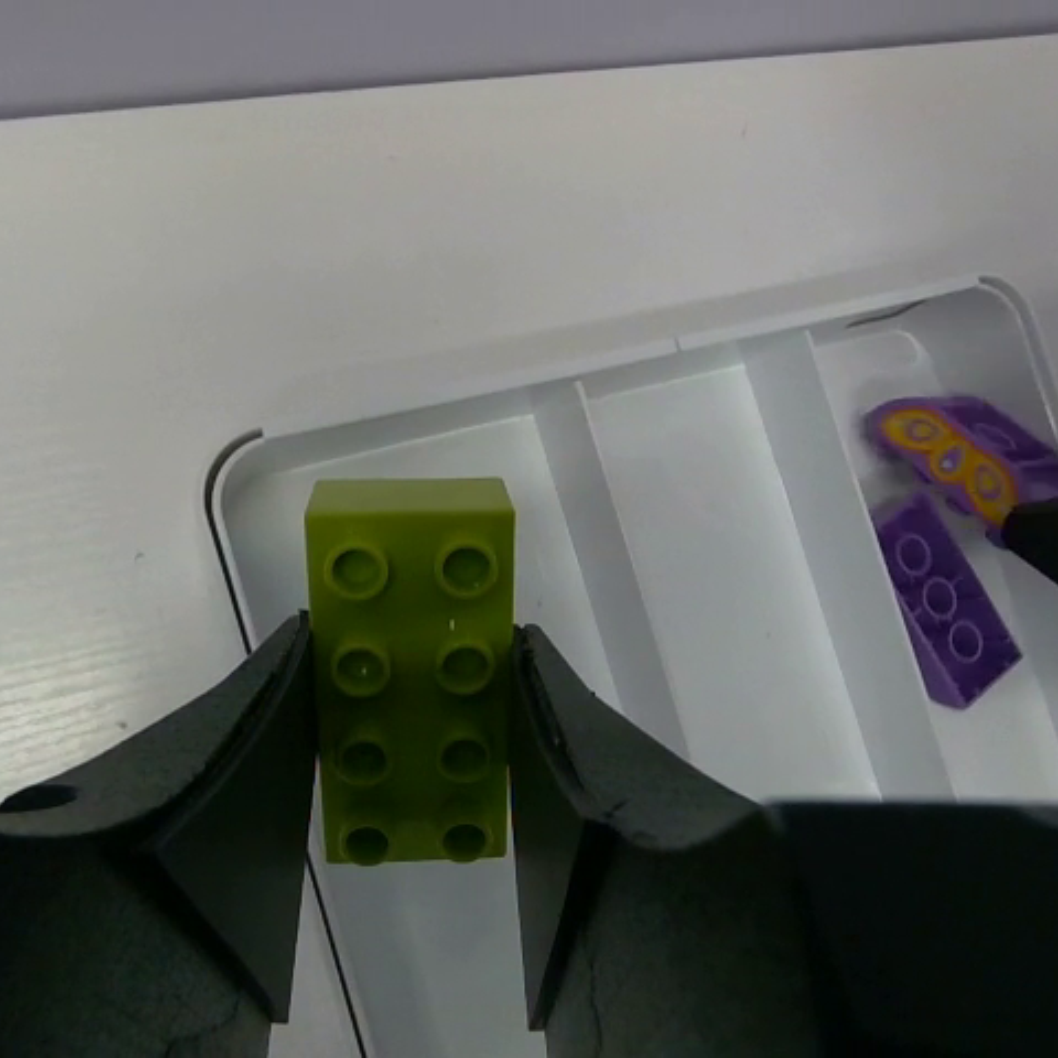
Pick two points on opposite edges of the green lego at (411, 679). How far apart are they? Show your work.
Actual size ≈ 6.3 cm
Endpoints: (411, 481), (411, 858)
Size in pixels = 858 - 481 = 377 px
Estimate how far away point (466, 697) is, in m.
0.137
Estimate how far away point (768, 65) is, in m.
0.320
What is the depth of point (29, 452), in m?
0.228
